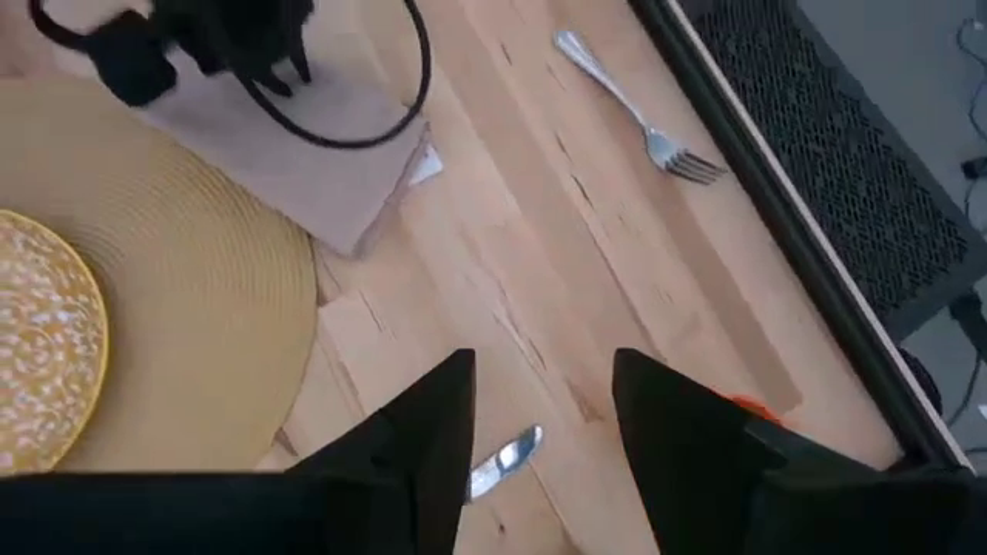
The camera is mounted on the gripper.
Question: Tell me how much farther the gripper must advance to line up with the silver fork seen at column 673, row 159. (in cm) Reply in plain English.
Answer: 33.9 centimetres.

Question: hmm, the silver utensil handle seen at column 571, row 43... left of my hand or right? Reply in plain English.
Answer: The answer is right.

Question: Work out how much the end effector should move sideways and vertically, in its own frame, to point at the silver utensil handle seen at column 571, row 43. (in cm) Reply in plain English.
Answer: Move 5.3 centimetres right and 9.8 centimetres up.

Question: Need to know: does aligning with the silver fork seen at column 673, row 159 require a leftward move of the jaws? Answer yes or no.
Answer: no

